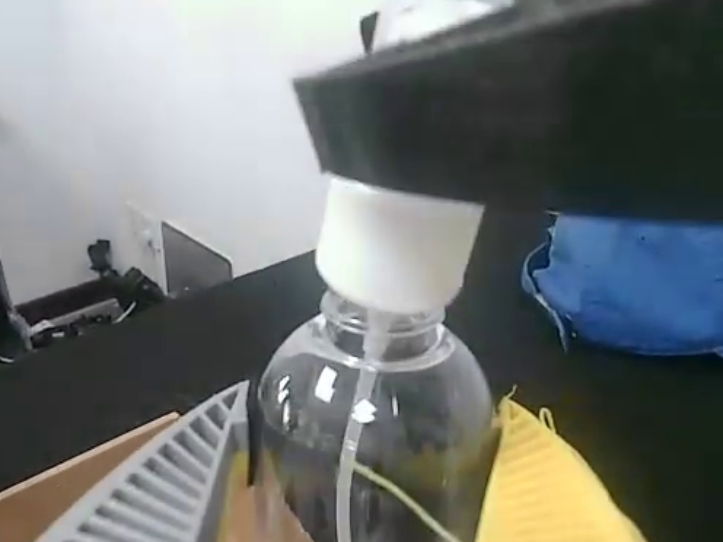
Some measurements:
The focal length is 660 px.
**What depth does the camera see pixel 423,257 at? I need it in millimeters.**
I'd say 98 millimeters.

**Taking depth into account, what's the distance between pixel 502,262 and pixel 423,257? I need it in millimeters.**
Best guess: 571 millimeters.

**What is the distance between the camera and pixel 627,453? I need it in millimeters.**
Roughly 425 millimeters.

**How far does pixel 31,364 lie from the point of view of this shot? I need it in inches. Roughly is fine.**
19 inches, roughly.

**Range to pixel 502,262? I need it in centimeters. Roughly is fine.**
Pixel 502,262 sits about 65 centimeters away.

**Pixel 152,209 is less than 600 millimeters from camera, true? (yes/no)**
No

